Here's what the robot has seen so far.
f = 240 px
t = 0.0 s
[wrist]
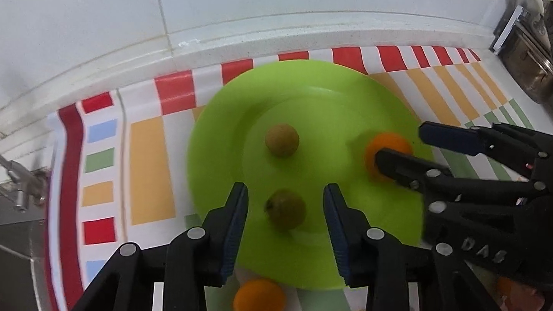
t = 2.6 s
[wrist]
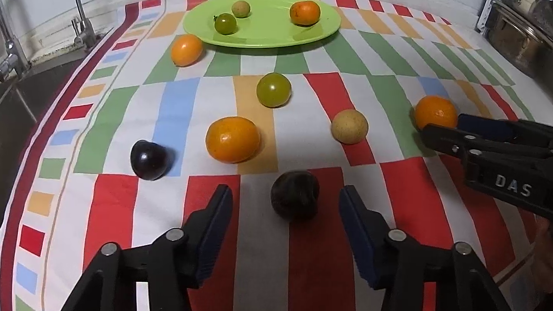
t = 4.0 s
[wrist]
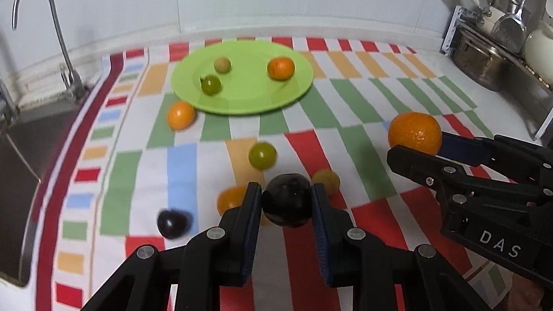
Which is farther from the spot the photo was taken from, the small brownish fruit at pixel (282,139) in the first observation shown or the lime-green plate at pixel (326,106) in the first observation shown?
The lime-green plate
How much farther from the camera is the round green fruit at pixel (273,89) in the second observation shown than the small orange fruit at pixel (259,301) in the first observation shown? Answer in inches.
2.8 in
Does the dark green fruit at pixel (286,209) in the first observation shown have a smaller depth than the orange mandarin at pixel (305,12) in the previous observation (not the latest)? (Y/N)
Y
